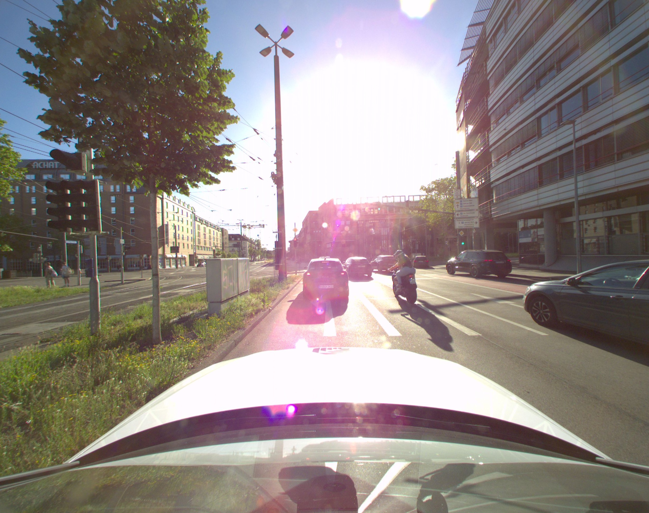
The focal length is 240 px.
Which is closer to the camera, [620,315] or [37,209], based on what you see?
[620,315]

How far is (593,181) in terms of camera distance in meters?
13.2

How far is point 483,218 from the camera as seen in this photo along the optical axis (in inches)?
951

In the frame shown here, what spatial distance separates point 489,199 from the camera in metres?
25.9

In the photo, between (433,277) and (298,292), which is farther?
(433,277)

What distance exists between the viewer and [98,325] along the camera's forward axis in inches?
216

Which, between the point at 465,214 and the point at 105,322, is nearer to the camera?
the point at 105,322

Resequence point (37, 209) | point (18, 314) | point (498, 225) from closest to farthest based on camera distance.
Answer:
point (18, 314), point (498, 225), point (37, 209)

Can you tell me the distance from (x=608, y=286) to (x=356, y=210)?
76.6m

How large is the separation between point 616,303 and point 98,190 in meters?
9.76

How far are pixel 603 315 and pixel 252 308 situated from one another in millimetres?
6998

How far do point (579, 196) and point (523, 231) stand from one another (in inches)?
320

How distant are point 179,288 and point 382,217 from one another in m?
69.1

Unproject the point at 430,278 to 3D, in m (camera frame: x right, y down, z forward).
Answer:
(6.36, 1.46, 15.22)

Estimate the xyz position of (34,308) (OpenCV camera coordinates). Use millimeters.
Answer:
(-11658, 2087, 9612)

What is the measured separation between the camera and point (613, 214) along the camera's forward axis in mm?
13216

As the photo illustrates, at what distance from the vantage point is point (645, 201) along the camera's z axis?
12.0 m

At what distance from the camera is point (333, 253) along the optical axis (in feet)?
256

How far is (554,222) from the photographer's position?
53.7 feet

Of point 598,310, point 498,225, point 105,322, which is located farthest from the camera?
point 498,225

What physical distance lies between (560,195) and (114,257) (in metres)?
82.3

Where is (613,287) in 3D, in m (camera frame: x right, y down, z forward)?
(4.57, 0.52, 3.89)

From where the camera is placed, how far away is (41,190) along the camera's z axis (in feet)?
197
